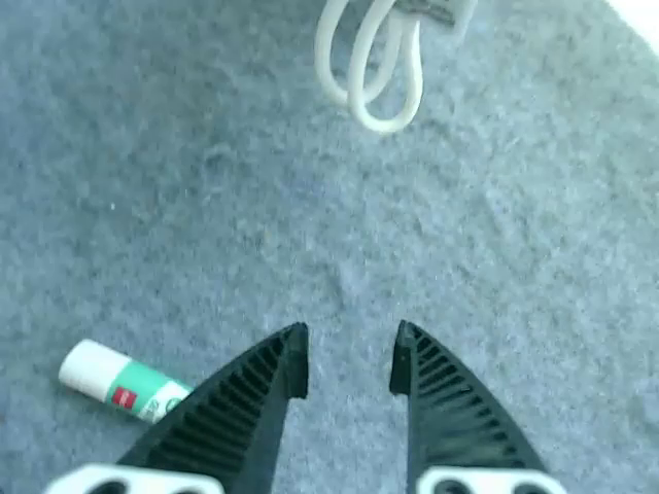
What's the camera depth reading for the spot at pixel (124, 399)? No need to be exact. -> Roughly 7 inches
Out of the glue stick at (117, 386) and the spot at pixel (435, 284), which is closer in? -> The glue stick at (117, 386)
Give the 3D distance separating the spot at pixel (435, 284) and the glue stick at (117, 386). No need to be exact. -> Roughly 6 inches
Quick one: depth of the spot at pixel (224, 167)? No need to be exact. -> Roughly 9 inches
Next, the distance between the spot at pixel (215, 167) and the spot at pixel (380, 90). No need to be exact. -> Roughly 4 inches
